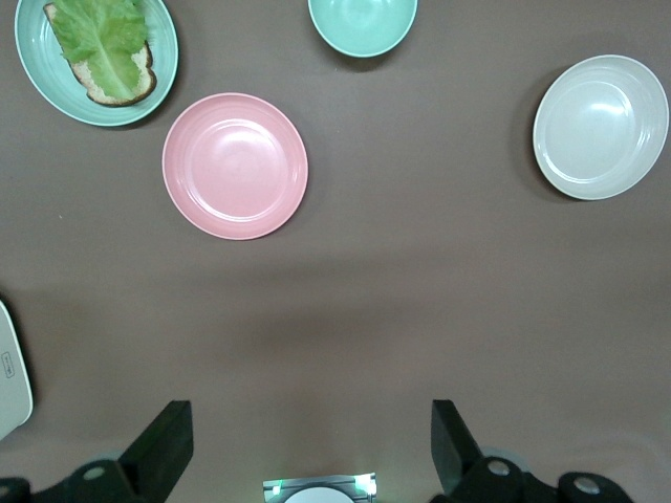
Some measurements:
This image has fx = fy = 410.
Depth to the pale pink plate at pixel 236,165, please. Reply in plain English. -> About 57.7 cm from the camera.
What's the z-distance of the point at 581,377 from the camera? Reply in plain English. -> Approximately 67.6 cm.
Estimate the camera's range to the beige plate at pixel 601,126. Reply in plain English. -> 57.9 cm from the camera.
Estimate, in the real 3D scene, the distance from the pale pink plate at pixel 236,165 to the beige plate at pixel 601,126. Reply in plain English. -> Roughly 52.6 cm in a straight line.
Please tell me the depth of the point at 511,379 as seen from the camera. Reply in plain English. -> The point at 511,379 sits about 67.1 cm away.
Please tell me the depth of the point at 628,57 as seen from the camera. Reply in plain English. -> Looks like 56.8 cm.
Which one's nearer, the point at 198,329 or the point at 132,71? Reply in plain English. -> The point at 132,71.
